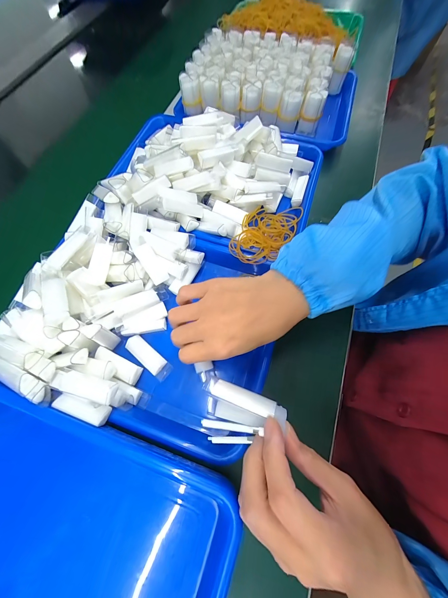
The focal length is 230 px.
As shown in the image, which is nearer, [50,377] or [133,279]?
[50,377]

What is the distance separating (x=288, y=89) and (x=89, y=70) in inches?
38.16

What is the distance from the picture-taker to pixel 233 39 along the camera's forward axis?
1.458 ft

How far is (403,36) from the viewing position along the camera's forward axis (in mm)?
1062

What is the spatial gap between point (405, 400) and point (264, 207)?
0.978 feet

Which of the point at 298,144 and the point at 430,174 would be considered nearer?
the point at 430,174

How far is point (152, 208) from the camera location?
0.339m

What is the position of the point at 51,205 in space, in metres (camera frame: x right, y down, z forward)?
(-1.294, -0.701, 1.753)

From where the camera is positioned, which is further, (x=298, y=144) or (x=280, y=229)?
(x=298, y=144)

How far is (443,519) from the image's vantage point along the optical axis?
0.526ft

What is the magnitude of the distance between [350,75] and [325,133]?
5.96 inches

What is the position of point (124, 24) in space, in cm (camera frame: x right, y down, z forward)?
(-31.9, -88.2, 75.5)

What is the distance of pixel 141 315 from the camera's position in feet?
0.987

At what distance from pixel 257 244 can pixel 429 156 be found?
19.8 cm

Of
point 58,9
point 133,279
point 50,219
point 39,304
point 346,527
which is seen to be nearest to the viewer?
point 346,527

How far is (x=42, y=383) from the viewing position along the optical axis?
238 mm

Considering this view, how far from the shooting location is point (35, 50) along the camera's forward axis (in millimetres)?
853

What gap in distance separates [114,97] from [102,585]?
1.473 meters

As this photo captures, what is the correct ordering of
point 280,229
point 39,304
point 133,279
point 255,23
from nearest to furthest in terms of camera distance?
point 39,304
point 133,279
point 280,229
point 255,23

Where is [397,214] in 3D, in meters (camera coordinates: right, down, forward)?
(0.171, -0.084, 0.231)

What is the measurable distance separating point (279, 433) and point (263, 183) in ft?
1.111

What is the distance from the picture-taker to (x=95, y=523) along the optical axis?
1.117ft

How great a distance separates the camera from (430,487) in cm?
16.8
